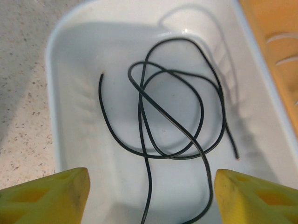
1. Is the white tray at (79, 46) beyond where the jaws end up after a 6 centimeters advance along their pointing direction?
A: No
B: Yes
B: Yes
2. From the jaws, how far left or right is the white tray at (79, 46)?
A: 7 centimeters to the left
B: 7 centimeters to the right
A: 7 centimeters to the left
